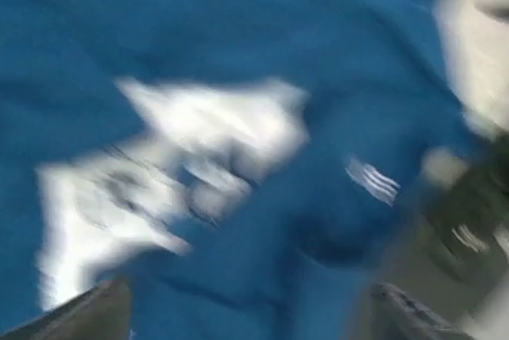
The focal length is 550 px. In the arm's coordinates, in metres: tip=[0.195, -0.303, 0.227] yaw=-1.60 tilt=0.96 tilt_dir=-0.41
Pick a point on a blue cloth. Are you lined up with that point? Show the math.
Blue cloth: at (13, 31)
Where the gripper would land if lowered vertically: (100, 249)
Error right in the picture ≈ -0.051 m
Error up in the picture ≈ 0.126 m
Picture right, in the arm's axes = (cos(yaw), sin(yaw)) = (cos(-1.60), sin(-1.60)) = (-0.029, -1.000)
Picture up, in the arm's axes = (-sin(yaw), cos(yaw)) = (1.000, -0.029)
Move = error right × picture right + error up × picture up = -0.051 × (-0.029, -1.000) + 0.126 × (1.000, -0.029) = (0.127, 0.047) m
New position = tip + move = (0.195, -0.303) + (0.127, 0.047) = (0.322, -0.256) m
Distance to move = √(0.127² + 0.047²) = 0.135 m
Lined up (within 0.02 m)? 0.135 ≥ 0.02, so no
